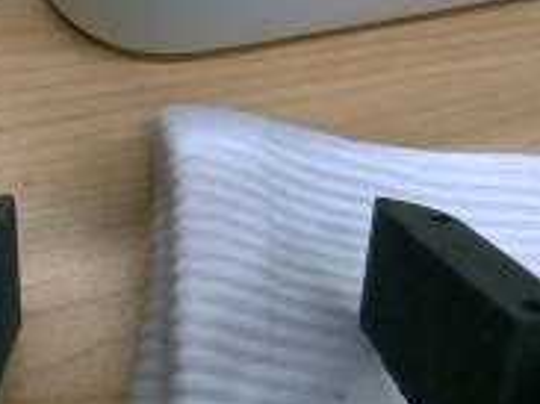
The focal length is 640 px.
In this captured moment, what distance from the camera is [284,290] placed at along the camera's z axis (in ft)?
0.466

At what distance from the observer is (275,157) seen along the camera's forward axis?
0.156 metres

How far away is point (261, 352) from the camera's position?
0.442 ft

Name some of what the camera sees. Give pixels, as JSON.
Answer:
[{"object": "ribbed cuff", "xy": [331, 340]}]

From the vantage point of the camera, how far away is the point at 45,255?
14.1 centimetres

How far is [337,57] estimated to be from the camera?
19.4cm

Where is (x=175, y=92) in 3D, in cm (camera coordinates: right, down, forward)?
(-2.5, -2.9, 17.0)

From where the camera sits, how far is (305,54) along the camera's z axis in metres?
0.189

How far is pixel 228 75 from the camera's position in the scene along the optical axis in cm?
17.7

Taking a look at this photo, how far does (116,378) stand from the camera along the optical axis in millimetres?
138
